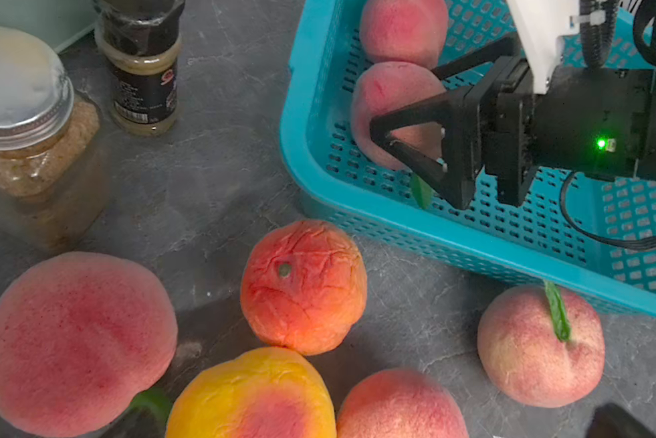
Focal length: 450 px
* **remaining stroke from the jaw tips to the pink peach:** 22 cm
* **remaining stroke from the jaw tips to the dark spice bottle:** 15 cm
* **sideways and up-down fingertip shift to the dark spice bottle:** left by 11 cm, then up by 4 cm
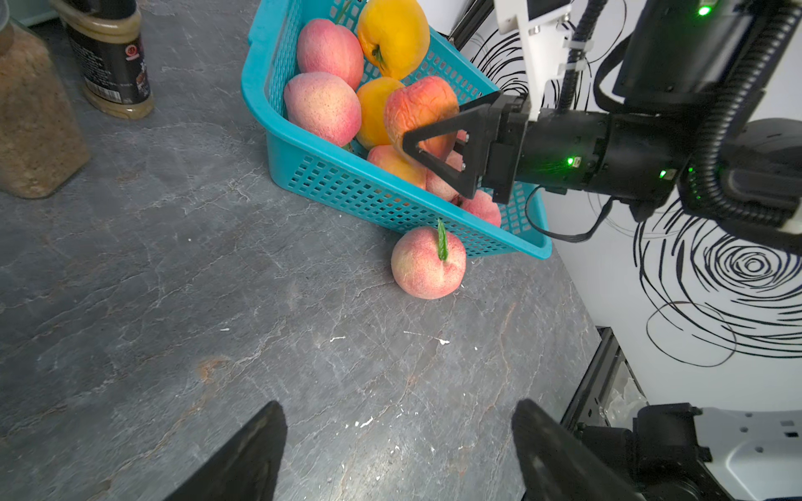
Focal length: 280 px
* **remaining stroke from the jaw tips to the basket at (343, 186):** 19 cm
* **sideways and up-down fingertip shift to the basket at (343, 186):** left by 5 cm, then up by 2 cm
